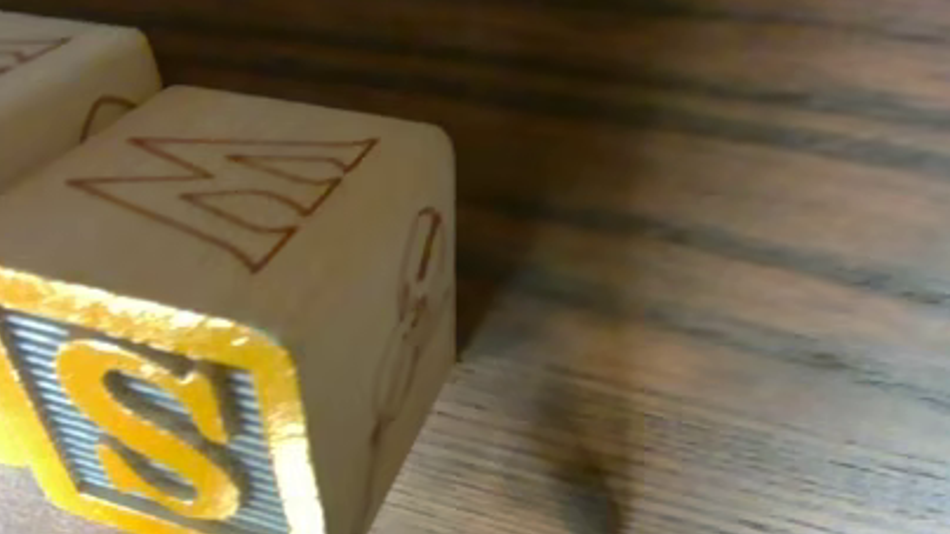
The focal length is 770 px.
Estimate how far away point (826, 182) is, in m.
0.062
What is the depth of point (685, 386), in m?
0.080
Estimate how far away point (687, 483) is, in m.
0.089
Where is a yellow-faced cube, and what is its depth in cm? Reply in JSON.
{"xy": [198, 285], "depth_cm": 5.1}
